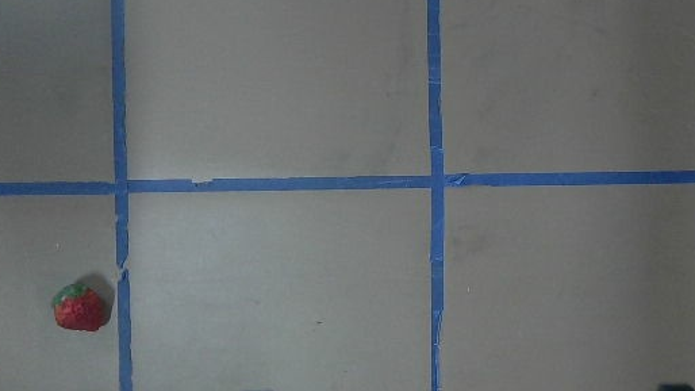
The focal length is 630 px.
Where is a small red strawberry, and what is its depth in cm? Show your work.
Location: (80, 310)
Edges: (79, 284), (79, 329)
Size in the image = 329 - 284 = 45 px
Physical size ~ 3.3 cm
Depth = focal length * physical size / size in the image = 630 * 3.3 / 45 = 46.2 cm
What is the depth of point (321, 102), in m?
0.49
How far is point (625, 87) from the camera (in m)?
0.49
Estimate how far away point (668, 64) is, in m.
0.49
